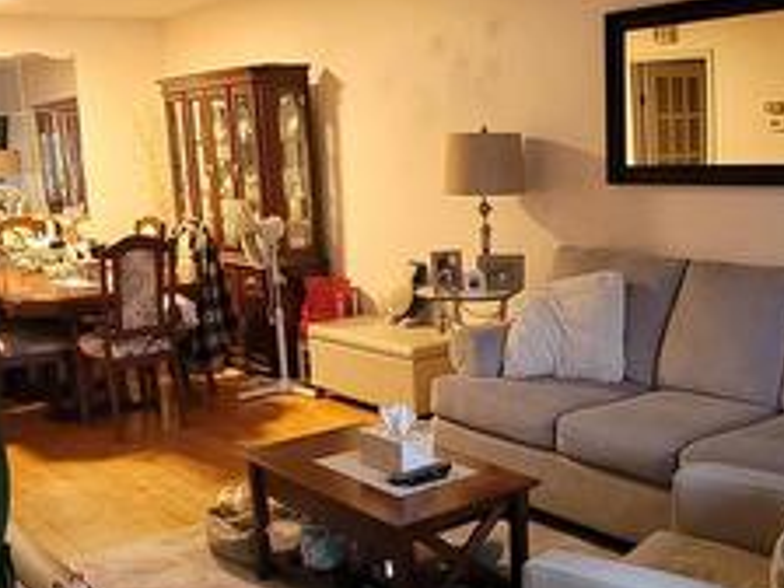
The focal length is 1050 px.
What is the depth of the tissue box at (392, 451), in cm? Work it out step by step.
Edges: (358, 448), (437, 457)
Physical span ≈ 23.7 cm
Span in the image = √((437 - 358)² + (457 - 448)²) = 80 px
Distance = focal length · physical span / span in the image = 1050 · 23.7 / 80 = 311.1 cm
